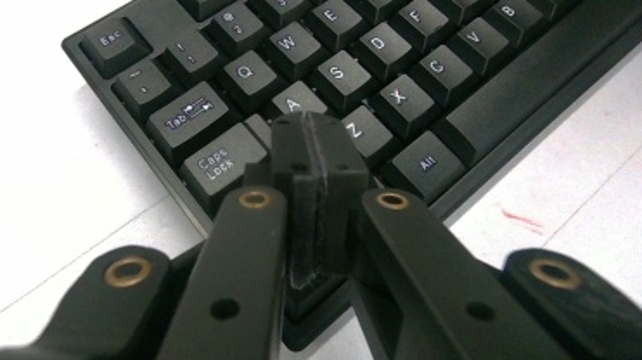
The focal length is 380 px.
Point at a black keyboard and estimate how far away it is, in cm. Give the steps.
Location: (443, 57)
Opposite edges: (104, 102), (570, 102)
Apparent span = 570 − 104 = 466 px
True span ≈ 15.5 cm
Distance from the camera = focal length × true span / apparent span = 380 × 15.5 / 466 = 12.6 cm
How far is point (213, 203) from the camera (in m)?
0.108
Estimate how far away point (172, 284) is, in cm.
6.1
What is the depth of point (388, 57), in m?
0.123
